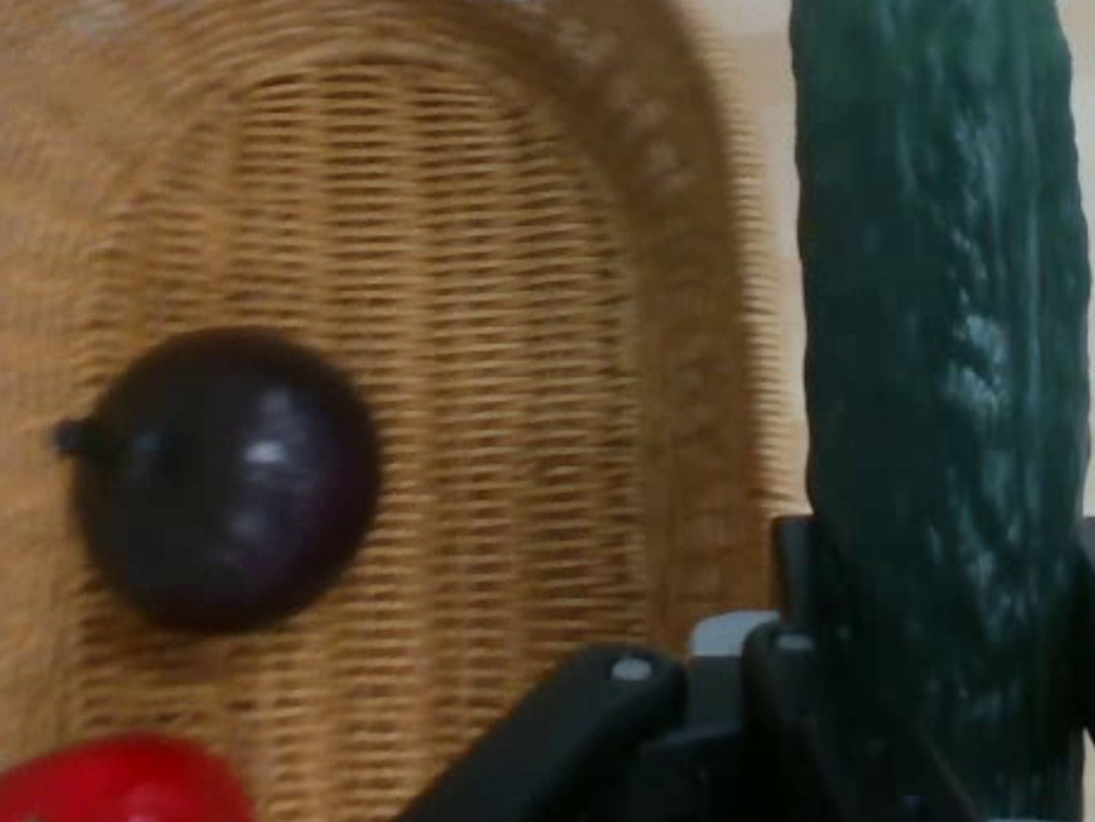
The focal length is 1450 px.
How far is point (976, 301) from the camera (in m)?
0.153
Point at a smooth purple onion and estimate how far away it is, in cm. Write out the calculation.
Pixel: (226, 474)
Opposite edges: (131, 369), (318, 595)
Apparent span = sqrt((318 - 131)^2 + (595 - 369)^2) = 293 px
True span ≈ 7.4 cm
Distance from the camera = focal length * true span / apparent span = 1450 * 7.4 / 293 = 36.6 cm
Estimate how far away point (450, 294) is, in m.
0.430
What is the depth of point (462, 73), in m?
0.442
